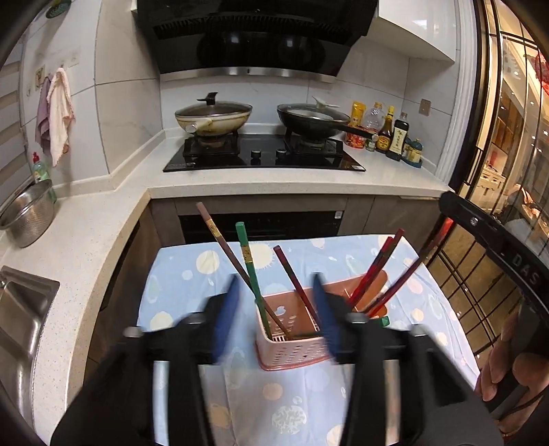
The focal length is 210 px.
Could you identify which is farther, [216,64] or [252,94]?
[252,94]

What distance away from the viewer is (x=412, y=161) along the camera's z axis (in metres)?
0.94

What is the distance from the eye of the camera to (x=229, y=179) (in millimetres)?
624

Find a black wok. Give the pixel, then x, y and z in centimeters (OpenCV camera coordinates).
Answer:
(312,118), at (14.2, -39.0, 71.7)

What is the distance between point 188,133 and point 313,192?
2.588 ft

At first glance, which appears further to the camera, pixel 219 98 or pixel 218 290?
pixel 219 98

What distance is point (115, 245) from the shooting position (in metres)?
0.38

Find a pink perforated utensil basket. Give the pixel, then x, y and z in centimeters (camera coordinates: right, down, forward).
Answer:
(292, 350), at (2.0, 14.8, 21.3)

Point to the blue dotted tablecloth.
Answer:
[295, 405]

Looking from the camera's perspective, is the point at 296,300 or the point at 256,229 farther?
the point at 256,229

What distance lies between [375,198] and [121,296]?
2.853ft

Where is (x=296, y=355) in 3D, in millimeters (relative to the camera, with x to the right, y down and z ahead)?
(28, 175, 236)

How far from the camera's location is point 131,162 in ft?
2.12

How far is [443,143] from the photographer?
0.78 metres

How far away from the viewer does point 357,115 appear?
1.04m

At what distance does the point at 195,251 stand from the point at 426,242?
1213 millimetres

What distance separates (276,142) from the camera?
0.93 meters

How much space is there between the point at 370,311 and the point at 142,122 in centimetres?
101.0

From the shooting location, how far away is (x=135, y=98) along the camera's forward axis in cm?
60.2

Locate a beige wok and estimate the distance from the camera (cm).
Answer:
[213,118], 65.3 cm

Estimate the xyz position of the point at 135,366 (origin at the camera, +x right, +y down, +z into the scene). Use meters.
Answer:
(-0.052, 0.053, 0.051)

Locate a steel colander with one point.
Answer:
(29, 216)

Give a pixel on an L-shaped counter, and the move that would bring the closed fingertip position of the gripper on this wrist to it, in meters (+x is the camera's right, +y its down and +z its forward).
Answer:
(275, 182), offset (0.000, -0.156, 0.499)
